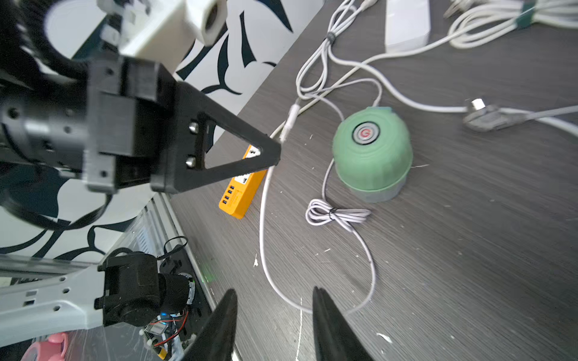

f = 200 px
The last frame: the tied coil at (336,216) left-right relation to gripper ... Right.
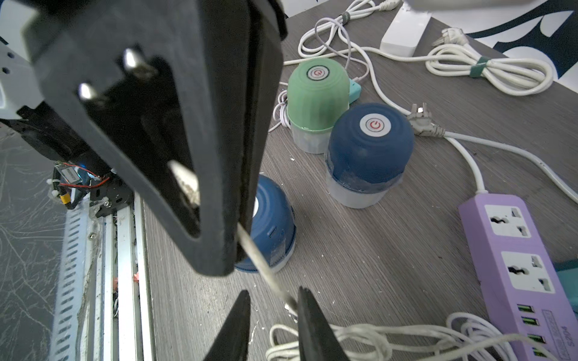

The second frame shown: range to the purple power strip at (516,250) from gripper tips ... 26.6 centimetres.
